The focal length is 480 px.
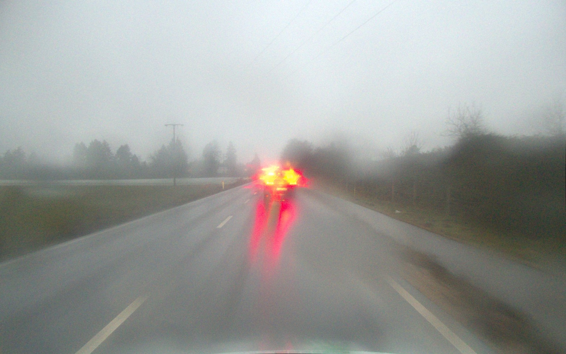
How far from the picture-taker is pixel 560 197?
42.5 ft

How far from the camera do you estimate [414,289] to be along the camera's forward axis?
667 centimetres

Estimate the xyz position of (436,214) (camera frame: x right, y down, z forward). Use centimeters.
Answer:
(650, 167, 2074)

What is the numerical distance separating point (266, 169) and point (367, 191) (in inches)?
721

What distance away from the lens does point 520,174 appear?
17.3 m

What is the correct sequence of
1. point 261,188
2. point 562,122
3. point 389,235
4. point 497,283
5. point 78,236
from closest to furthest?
point 497,283 < point 389,235 < point 78,236 < point 261,188 < point 562,122

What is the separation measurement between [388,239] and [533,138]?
22.4 metres

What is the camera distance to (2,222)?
1143 inches

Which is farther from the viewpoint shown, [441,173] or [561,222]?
[441,173]

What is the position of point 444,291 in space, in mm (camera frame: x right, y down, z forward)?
(2277, 1614, 6901)

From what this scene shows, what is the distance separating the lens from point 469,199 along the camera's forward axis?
1813cm

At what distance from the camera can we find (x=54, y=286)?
697cm

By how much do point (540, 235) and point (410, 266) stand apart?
775 centimetres

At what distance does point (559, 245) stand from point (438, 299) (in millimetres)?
7471

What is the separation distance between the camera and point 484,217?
1703 cm

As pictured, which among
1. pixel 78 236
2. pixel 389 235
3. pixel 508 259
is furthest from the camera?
pixel 78 236

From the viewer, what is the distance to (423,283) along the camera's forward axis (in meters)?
7.33

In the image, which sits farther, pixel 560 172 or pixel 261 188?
pixel 261 188

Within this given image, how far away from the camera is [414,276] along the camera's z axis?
779 cm

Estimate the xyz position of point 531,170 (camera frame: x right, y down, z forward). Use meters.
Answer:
(8.87, -0.11, 17.32)

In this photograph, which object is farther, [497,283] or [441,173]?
[441,173]

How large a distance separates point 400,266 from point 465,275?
3.55 feet

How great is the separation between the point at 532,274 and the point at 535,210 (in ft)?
21.2
